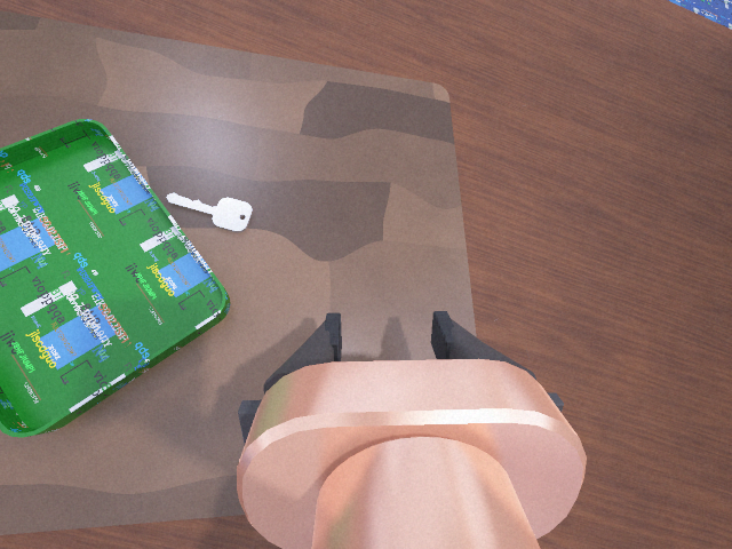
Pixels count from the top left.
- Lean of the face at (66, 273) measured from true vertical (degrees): 90
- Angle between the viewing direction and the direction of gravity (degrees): 21
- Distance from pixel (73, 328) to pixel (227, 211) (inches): 4.2
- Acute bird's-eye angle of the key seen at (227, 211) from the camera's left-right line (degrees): 12
